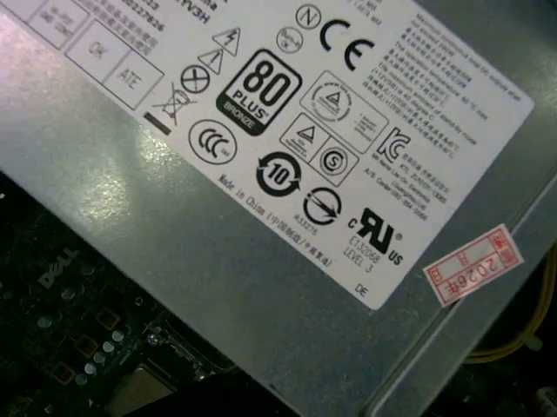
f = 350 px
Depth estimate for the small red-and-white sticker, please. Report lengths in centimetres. 5.4cm
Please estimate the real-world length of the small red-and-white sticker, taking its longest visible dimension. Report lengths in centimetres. 1.5cm
